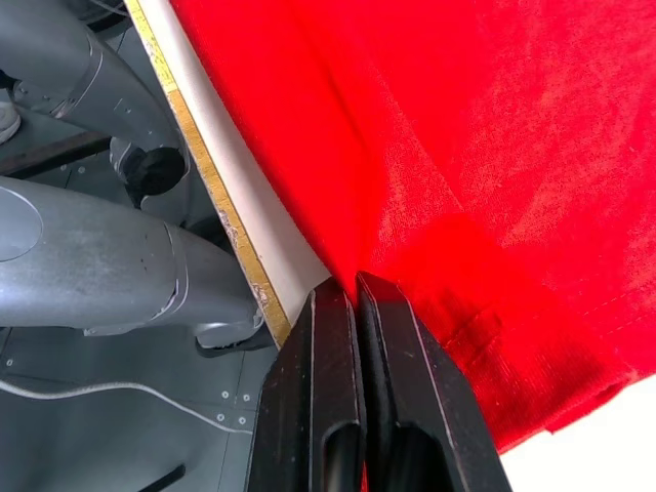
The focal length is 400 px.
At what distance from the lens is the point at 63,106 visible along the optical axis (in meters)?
0.425

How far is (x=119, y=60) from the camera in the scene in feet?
1.473

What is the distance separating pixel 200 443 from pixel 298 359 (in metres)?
0.873

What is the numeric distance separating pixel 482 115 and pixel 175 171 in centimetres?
58.8

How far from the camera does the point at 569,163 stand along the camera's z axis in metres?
0.117

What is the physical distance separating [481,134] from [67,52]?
1.421 ft

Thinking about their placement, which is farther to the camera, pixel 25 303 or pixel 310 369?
pixel 25 303

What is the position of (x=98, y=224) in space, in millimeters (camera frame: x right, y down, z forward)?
(-167, -13, 290)

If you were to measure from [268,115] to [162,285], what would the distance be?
0.851 feet

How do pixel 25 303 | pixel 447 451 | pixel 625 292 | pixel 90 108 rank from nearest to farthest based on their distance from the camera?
1. pixel 447 451
2. pixel 625 292
3. pixel 25 303
4. pixel 90 108

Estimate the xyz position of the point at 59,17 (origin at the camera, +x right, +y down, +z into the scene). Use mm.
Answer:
(-262, -219, 386)

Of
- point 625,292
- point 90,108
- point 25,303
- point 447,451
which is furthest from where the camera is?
point 90,108

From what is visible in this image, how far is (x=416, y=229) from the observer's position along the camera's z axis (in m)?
0.105

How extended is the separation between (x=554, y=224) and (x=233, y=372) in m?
0.825

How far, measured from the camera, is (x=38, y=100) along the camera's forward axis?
0.409 metres

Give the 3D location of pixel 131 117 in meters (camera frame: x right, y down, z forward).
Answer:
(-0.244, -0.155, 0.492)

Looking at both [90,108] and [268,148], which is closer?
[268,148]

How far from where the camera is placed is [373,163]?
0.364 ft

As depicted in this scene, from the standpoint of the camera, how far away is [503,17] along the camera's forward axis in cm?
13.3

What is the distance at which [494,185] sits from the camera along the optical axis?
113 millimetres

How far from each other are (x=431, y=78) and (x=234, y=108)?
0.206 ft

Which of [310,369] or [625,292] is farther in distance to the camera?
[625,292]

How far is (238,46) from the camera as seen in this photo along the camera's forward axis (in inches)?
4.96
